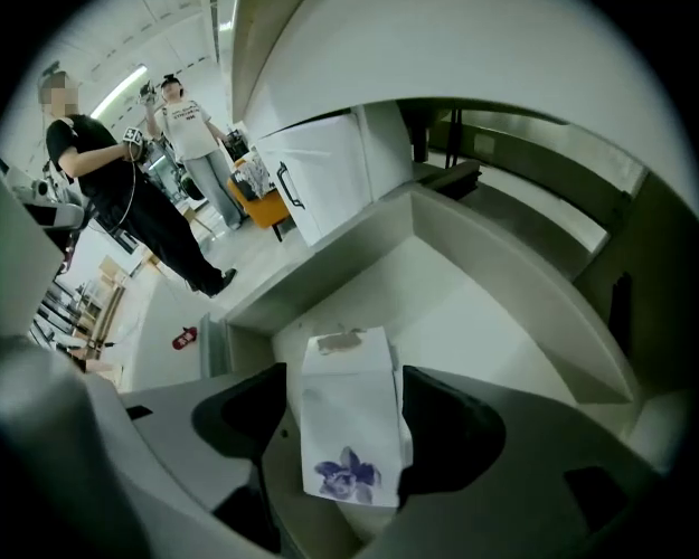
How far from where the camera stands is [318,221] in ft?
1.229

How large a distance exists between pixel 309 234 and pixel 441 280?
552 millimetres

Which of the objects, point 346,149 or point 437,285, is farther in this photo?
point 437,285

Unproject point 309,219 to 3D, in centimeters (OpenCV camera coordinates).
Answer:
(-11.3, -16.9, 45.6)

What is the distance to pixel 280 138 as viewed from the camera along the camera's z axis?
0.755ft

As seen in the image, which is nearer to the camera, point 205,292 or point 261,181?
point 261,181

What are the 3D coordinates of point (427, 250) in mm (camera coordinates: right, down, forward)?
(80, -29, 164)

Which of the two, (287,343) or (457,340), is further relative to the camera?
(287,343)

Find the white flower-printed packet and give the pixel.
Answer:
[350, 416]

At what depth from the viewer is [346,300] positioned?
0.170 m

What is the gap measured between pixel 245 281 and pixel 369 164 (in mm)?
1179

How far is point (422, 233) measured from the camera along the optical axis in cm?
16.3

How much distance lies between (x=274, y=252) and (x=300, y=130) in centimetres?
108.8

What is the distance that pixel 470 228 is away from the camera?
0.109m

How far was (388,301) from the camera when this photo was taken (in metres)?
0.157

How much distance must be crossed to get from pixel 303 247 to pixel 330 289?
0.964m

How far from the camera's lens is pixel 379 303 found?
158 millimetres

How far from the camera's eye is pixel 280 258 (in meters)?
1.076
